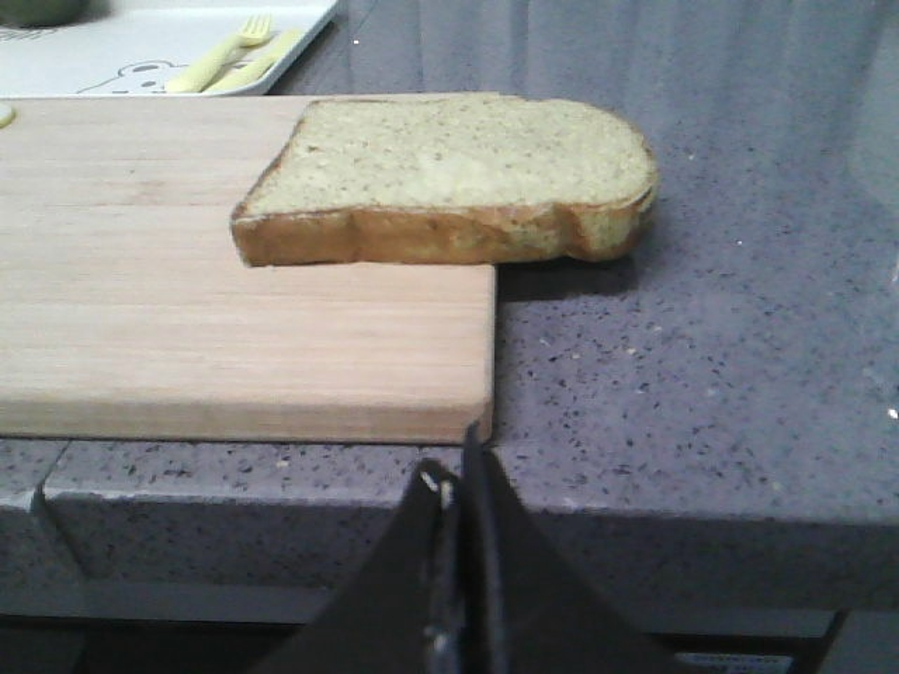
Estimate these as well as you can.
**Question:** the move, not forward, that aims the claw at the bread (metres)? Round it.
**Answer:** 0.00 right, 0.03 up

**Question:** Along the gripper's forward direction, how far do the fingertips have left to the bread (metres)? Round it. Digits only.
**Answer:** 0.15

